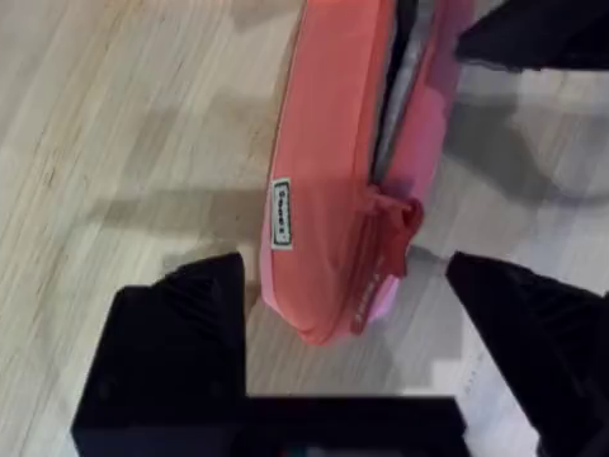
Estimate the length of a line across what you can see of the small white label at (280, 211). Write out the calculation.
True size ≈ 3.7 cm
Opposite edges: (280, 179), (281, 249)
Size in pixels = √((281 − 280)² + (249 − 179)²) = 70 px
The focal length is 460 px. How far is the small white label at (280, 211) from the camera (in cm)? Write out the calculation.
Depth = focal length × true size ÷ size in pixels = 460 × 3.7 ÷ 70 = 24.3 cm
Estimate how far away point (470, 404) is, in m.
0.28
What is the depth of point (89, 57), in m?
0.29
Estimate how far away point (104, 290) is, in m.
0.28
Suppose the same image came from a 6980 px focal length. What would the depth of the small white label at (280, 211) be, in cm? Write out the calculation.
Depth = focal length × true size ÷ size in pixels = 6980 × 3.7 ÷ 70 = 368.9 cm
